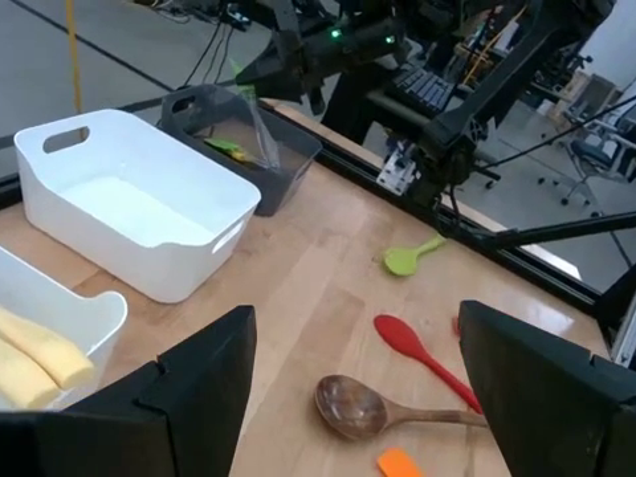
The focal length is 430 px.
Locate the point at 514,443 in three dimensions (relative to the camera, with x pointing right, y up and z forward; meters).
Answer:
(0.038, -0.039, 0.082)

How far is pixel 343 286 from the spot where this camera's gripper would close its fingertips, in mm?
406

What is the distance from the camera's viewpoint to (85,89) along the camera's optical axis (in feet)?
8.132

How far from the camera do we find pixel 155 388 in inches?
2.52

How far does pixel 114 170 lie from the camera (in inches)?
19.16

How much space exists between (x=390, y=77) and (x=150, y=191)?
74.4cm

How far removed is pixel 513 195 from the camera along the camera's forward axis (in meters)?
3.627

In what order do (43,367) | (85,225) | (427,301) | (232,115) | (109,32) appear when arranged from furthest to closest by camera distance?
(109,32) > (232,115) > (427,301) > (85,225) > (43,367)

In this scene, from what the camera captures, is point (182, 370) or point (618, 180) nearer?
point (182, 370)

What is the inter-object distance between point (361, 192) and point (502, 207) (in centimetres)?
292.1

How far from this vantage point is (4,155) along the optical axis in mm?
1770

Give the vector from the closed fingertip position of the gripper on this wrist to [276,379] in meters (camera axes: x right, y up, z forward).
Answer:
(-0.045, -0.103, 0.262)

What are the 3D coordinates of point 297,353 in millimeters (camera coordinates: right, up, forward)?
(-20, -109, 406)

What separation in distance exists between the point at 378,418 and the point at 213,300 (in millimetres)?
186

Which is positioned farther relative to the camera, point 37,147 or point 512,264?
point 512,264

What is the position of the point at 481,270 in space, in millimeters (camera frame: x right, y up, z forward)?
(260, -52, 684)

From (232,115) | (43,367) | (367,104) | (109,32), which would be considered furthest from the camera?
(109,32)

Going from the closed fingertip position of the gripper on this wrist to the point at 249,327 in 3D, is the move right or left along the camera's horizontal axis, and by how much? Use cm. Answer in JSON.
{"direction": "left", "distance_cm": 2.4}

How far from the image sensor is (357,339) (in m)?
0.451

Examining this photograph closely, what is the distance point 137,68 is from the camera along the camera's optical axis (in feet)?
9.741

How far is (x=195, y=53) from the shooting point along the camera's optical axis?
3649 mm

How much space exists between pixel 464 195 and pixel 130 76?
98.11 inches

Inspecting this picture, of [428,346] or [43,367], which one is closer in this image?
[43,367]

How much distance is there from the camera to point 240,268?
1.531 feet

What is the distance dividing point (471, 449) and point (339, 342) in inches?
6.16

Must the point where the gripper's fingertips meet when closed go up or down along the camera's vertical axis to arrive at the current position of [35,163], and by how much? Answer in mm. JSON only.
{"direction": "up", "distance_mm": 89}

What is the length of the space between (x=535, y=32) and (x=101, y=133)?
591mm
